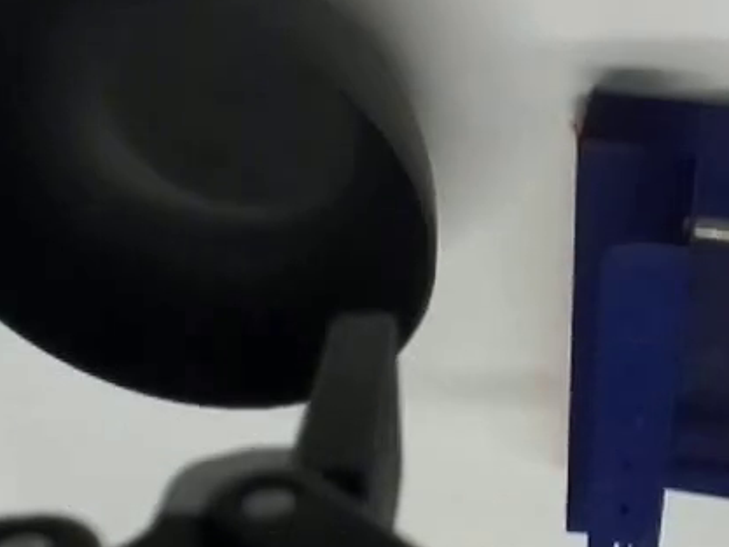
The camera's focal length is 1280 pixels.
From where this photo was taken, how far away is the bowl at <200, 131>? It's 0.46 meters away.
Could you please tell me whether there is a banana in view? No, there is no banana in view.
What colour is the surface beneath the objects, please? The surface is white.
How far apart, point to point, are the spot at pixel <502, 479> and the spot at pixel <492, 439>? approx 0.02 meters
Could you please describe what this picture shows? A dark, round, bowl-like container sits on a white surface with a dark gripper at its rim, and part of a blue object with a small shiny metallic piece is visible on the right.
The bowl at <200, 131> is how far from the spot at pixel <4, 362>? Roughly 0.16 meters.
